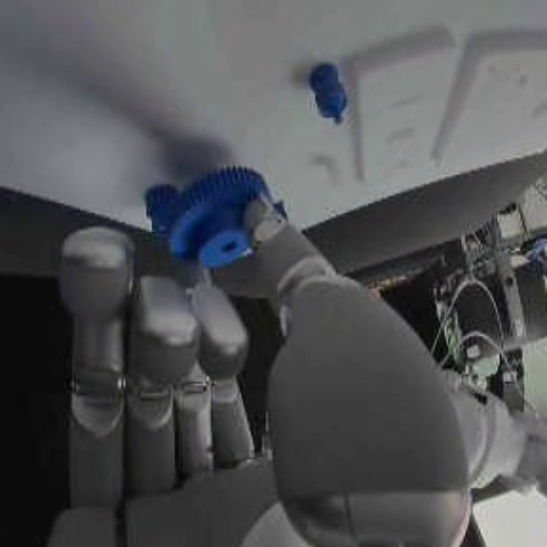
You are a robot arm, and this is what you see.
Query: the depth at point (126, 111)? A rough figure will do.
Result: 0.09 metres
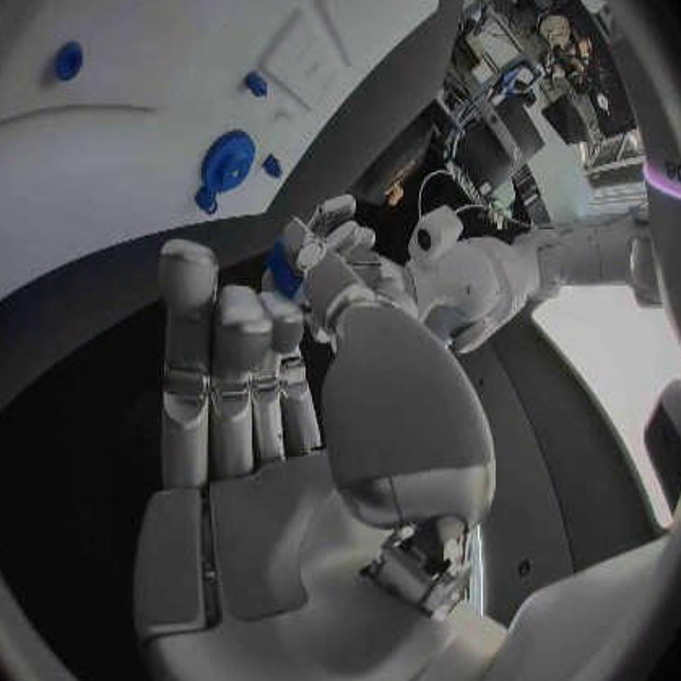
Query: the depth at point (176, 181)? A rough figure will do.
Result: 0.14 metres
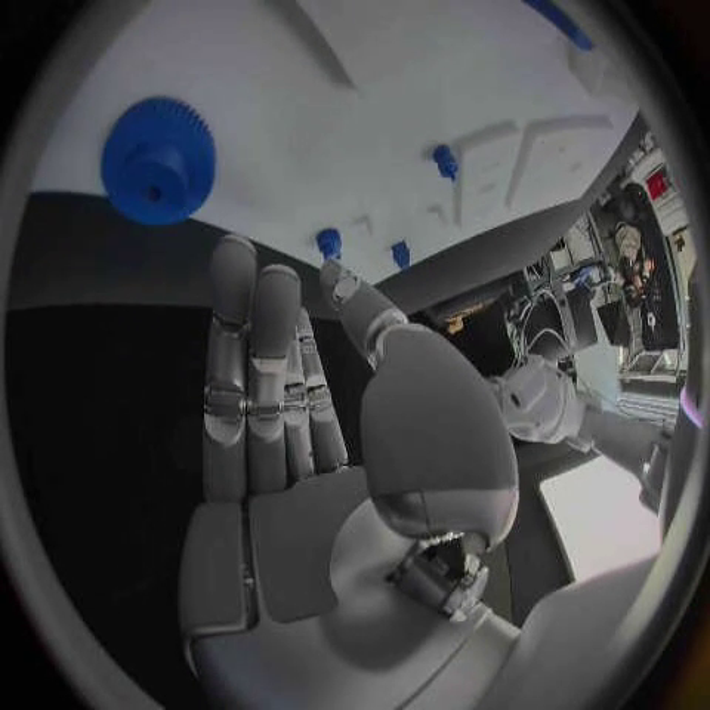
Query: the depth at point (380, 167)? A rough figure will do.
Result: 0.11 metres
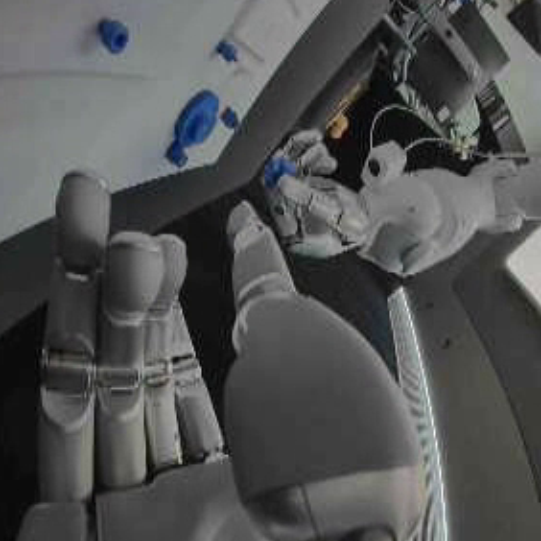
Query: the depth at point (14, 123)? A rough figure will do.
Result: 0.09 metres
